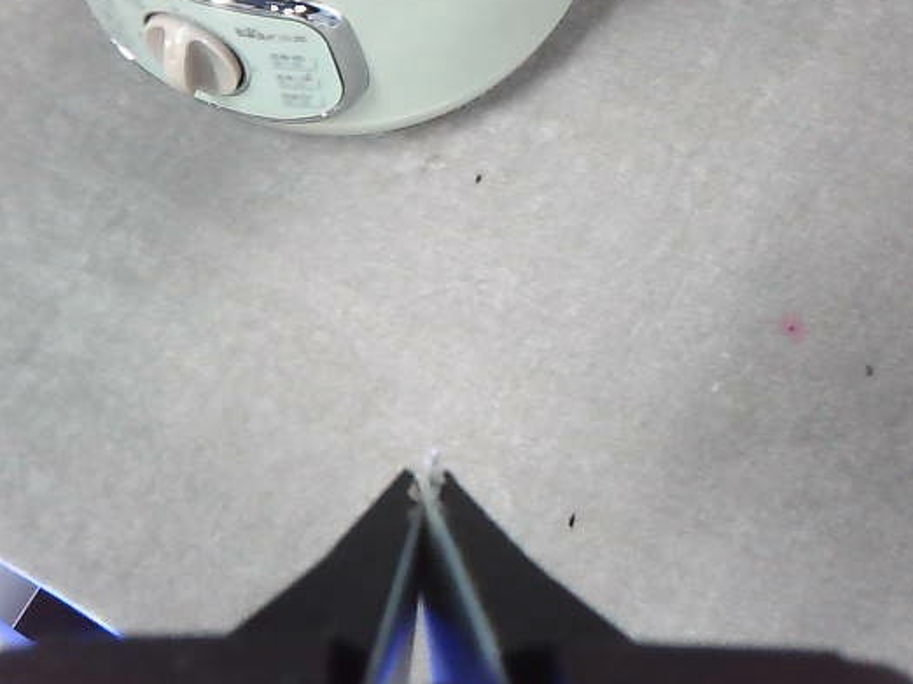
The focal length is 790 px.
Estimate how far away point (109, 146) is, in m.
0.392
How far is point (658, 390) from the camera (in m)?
0.353
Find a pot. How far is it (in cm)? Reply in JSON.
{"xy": [368, 6], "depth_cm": 28.1}
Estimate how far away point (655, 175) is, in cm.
37.8
